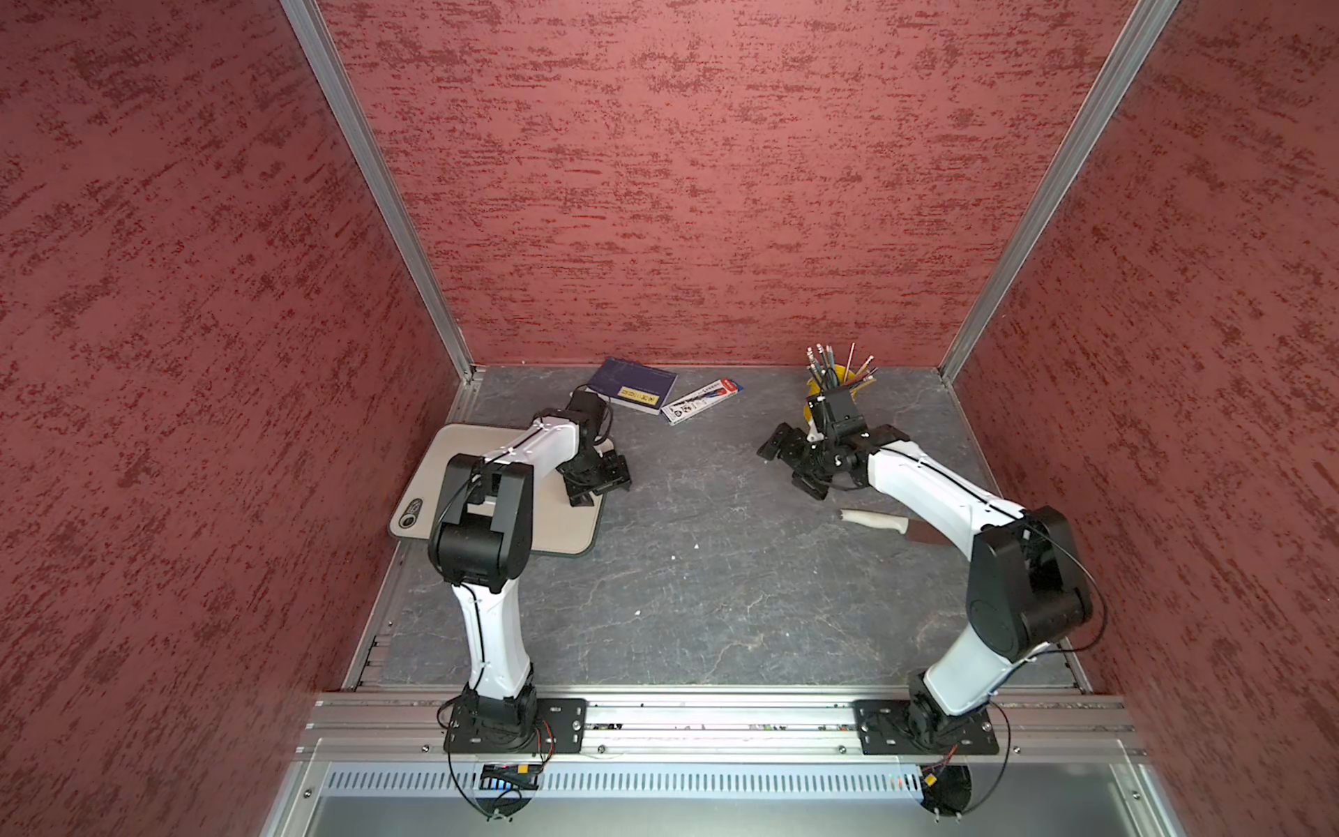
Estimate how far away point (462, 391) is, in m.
1.245
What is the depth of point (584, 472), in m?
0.860
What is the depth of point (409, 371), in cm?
102.6
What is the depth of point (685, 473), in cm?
104.9
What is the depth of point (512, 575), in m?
0.542
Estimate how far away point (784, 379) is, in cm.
122.1
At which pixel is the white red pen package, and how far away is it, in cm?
(713, 393), 116.2 cm
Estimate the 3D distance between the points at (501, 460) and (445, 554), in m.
0.113
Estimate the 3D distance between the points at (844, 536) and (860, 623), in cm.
15.9
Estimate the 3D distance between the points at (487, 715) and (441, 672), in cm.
20.3
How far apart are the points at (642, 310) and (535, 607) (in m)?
0.650
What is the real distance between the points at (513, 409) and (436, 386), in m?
0.180
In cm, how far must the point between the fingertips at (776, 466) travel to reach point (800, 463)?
11.0
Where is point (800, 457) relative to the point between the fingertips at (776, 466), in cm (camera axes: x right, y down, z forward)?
1.9, -2.6, -10.8
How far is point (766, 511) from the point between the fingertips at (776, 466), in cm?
11.6
